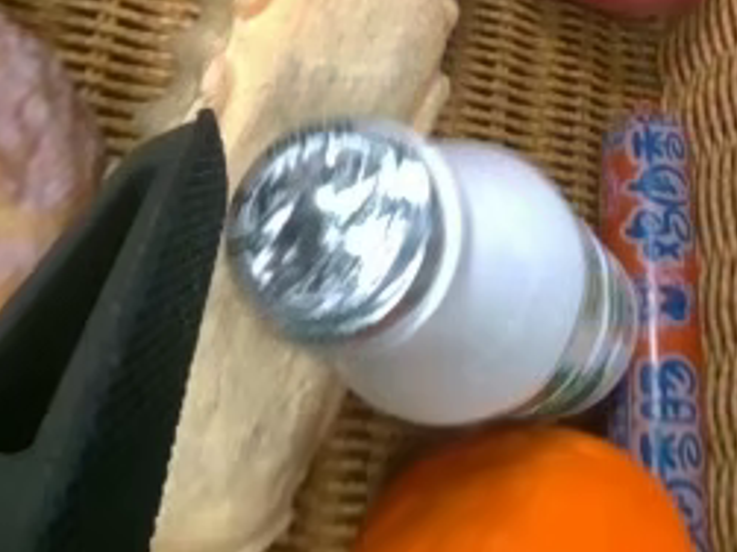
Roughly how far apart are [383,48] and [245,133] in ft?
0.12

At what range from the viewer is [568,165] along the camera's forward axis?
0.998 feet

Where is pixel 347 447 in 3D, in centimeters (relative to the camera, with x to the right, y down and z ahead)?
(-0.5, 4.4, 25.1)

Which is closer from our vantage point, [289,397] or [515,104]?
[289,397]

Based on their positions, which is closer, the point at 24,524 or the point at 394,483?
the point at 24,524

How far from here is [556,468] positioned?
0.20 meters

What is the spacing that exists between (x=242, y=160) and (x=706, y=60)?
0.18m

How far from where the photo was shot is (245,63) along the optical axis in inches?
7.53

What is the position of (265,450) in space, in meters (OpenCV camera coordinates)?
(-0.021, 0.036, 0.206)

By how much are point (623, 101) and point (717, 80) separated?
35 mm

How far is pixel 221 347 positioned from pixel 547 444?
0.07 meters

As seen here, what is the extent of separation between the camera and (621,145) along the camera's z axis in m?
0.29

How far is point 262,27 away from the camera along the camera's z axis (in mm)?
192

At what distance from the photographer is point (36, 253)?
0.19 metres

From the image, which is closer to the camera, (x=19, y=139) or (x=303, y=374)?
(x=19, y=139)

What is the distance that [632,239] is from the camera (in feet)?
0.90

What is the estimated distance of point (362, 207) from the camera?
0.15 m
